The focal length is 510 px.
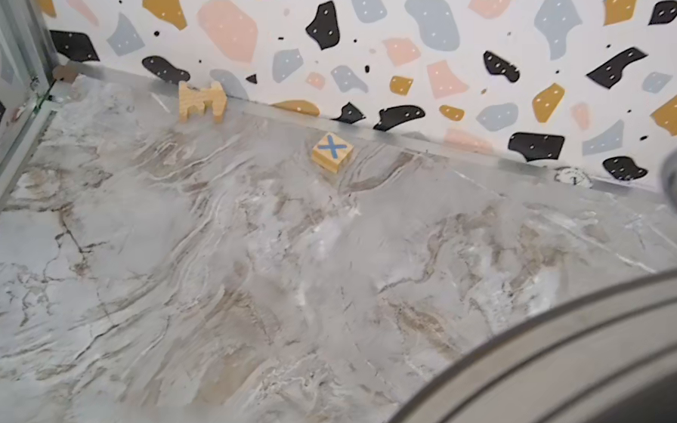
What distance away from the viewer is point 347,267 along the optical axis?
443 millimetres

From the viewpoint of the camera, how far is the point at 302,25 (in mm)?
510

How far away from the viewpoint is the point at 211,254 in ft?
1.408

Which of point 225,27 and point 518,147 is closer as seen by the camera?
point 225,27

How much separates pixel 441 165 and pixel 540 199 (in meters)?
0.104

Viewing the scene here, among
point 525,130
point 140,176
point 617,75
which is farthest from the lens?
point 525,130

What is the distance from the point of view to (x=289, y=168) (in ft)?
1.641

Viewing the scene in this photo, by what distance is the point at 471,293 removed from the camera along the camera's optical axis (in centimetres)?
44.8

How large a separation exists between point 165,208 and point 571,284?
0.373 m

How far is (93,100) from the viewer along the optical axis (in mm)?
514

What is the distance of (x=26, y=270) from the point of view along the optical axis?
15.55 inches

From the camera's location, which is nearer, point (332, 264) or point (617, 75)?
point (332, 264)

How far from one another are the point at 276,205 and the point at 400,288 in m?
0.133

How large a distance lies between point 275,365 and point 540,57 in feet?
1.174

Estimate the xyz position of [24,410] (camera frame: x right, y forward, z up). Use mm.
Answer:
(-219, 330, -130)

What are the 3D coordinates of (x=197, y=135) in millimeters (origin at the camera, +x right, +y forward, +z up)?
(-138, 508, 64)

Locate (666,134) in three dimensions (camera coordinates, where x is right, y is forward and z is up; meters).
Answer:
(0.329, 0.545, 0.067)

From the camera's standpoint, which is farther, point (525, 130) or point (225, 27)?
point (525, 130)

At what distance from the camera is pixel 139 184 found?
1.516 ft

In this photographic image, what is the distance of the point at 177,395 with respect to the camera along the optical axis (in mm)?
353

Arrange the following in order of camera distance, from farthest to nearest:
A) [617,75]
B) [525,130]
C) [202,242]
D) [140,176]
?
[525,130], [617,75], [140,176], [202,242]

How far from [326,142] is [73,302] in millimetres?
263

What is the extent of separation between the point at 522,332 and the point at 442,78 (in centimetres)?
48.7
